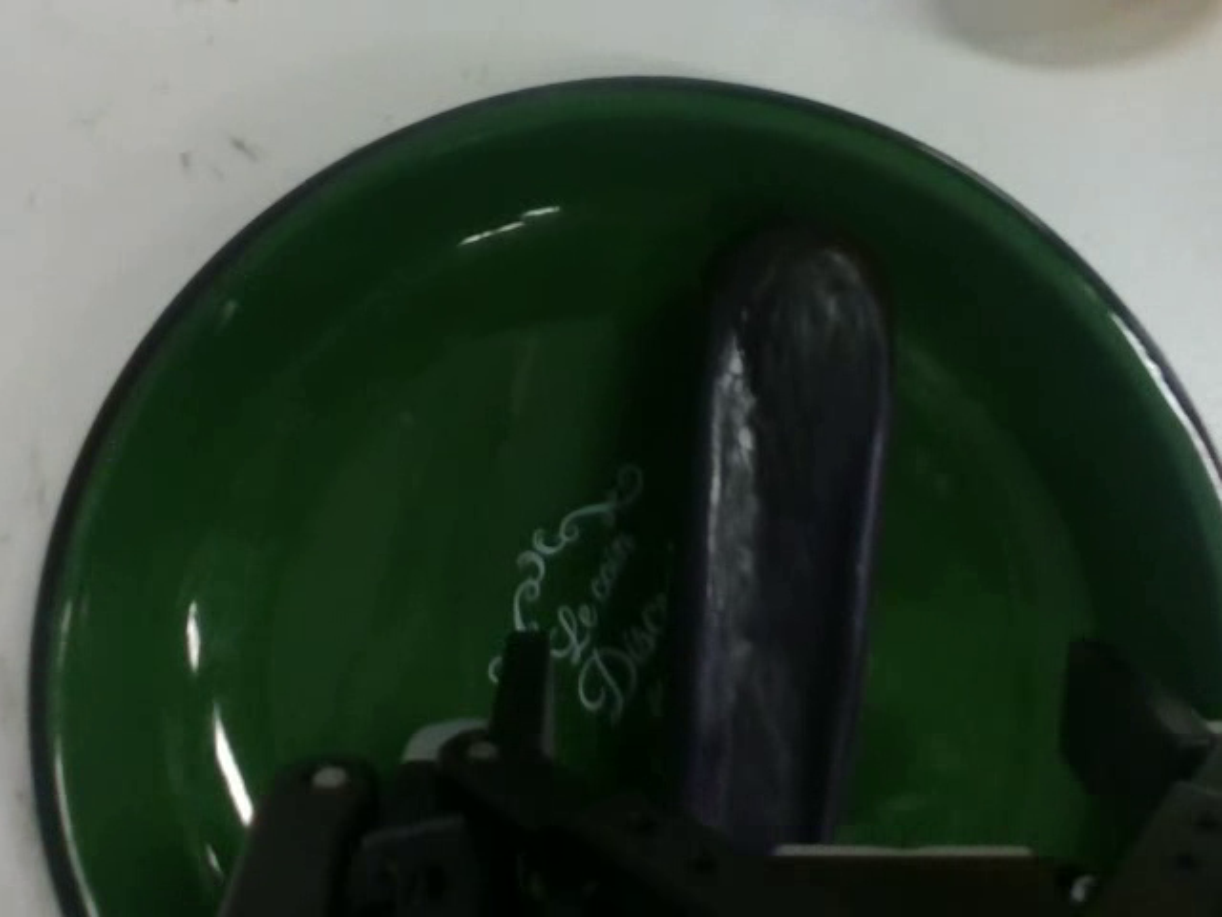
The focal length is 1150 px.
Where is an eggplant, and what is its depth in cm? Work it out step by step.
Position in the image: (795, 386)
Edge pixels: (691, 529), (873, 548)
Size in pixels = √((873 - 691)² + (548 - 529)²) = 183 px
True size ≈ 3.2 cm
Distance = focal length · true size / size in pixels = 1150 · 3.2 / 183 = 20.1 cm
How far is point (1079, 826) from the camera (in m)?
0.224
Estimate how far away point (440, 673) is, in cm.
23.7
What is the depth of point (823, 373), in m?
0.208
